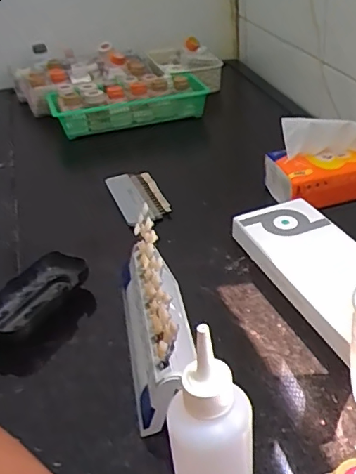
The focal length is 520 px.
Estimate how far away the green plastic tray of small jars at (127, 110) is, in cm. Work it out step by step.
Edges: (51, 115), (209, 93)
Real span ~ 31.7 cm
Apparent span = sqrt((209 - 51)**2 + (115 - 93)**2) = 160 px
Depth = focal length * real span / apparent span = 520 * 31.7 / 160 = 103.0 cm
